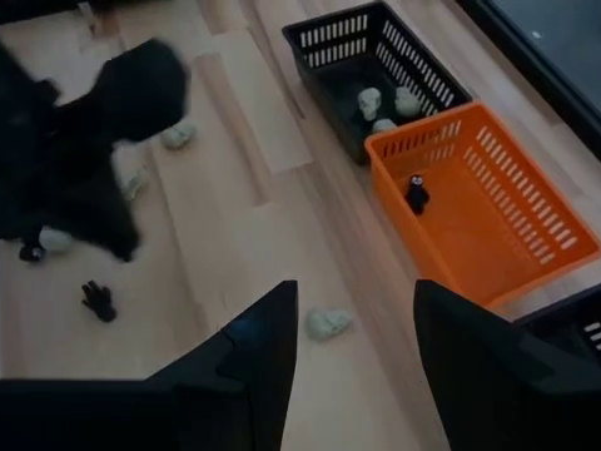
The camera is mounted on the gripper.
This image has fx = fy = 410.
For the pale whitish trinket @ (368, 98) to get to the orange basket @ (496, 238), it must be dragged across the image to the right.
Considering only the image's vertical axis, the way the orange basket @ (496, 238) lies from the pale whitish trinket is down.
